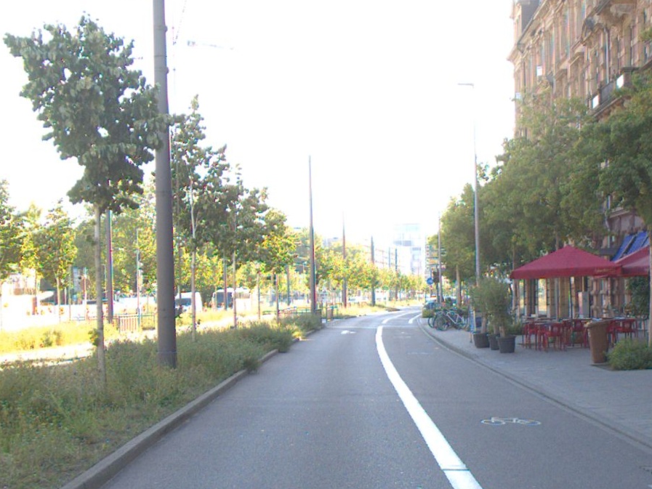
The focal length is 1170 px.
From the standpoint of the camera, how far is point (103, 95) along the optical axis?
53.8 feet

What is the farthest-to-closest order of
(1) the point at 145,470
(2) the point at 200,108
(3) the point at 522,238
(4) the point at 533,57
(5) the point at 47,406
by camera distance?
(4) the point at 533,57 → (3) the point at 522,238 → (2) the point at 200,108 → (5) the point at 47,406 → (1) the point at 145,470

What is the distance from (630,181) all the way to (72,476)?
17109 millimetres

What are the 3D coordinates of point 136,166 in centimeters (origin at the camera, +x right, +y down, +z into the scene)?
(-273, -107, 1709)

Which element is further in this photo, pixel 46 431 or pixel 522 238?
pixel 522 238

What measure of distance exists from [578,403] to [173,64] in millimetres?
9446

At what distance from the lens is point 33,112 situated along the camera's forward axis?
55.5ft

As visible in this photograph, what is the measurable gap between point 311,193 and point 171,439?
57.4 meters

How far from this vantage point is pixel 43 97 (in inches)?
657

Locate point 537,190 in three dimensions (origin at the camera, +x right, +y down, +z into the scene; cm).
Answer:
(654, -158, 3614)

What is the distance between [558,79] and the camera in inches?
2348

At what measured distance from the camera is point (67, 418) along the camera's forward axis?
42.2 feet

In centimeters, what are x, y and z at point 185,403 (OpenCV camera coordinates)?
(-207, 224, 1731)

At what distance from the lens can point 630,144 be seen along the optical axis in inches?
983

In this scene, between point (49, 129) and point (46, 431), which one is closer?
point (46, 431)

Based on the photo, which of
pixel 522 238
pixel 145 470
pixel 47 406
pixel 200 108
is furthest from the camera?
pixel 522 238

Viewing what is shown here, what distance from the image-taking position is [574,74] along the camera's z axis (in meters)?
56.6

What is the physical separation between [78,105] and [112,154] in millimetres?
751

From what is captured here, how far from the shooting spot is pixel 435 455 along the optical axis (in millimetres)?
12385

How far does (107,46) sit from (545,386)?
10262 mm

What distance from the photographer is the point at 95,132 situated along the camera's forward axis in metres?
15.9

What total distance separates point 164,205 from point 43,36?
5.79m
